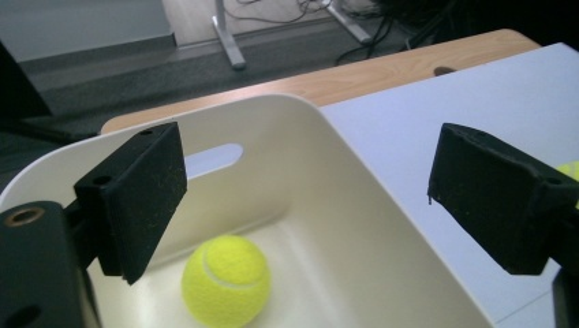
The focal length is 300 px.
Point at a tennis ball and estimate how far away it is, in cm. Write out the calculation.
Pixel: (226, 278)
Opposite edges: (182, 281), (269, 281)
Span in pixels = 269 − 182 = 87 px
Actual span ≈ 6.5 cm
Depth = focal length × actual span ÷ span in pixels = 300 × 6.5 ÷ 87 = 22.4 cm
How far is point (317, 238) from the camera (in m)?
0.267
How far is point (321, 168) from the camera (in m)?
0.215
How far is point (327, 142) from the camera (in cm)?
19.5
